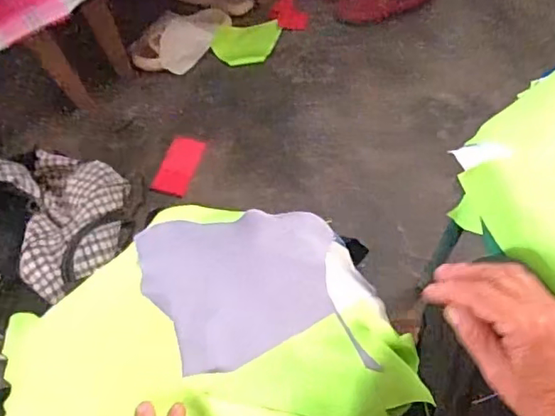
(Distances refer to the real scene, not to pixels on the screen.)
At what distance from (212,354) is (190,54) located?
0.83m

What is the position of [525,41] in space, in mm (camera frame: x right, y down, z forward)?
(577, -388, 1275)

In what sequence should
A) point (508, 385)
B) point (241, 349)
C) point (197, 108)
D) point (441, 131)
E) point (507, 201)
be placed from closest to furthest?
point (508, 385), point (507, 201), point (241, 349), point (441, 131), point (197, 108)

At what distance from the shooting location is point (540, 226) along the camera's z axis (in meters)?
0.48

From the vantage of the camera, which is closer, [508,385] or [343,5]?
[508,385]

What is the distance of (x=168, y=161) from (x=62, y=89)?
0.24 meters

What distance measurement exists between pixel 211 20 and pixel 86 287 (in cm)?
78.4

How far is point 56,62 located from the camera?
1.14 metres

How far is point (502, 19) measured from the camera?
1.29 metres

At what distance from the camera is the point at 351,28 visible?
124.4 centimetres

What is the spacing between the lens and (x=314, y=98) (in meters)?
1.15

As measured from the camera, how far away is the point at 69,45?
1148 mm

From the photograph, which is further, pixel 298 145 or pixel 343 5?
pixel 343 5

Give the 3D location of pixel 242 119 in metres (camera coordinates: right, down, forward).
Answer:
(-0.068, -0.179, 1.174)

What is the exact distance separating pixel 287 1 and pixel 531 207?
3.108ft

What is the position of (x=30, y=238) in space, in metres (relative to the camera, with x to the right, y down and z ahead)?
(-0.393, 0.051, 0.958)

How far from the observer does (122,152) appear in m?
1.18

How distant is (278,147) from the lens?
1.14 metres

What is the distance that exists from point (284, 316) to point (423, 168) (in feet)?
1.88

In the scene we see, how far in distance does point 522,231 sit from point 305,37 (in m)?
0.82

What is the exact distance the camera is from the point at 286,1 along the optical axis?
1.29 metres

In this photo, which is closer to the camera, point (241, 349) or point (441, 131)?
point (241, 349)

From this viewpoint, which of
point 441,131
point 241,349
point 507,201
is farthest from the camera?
point 441,131
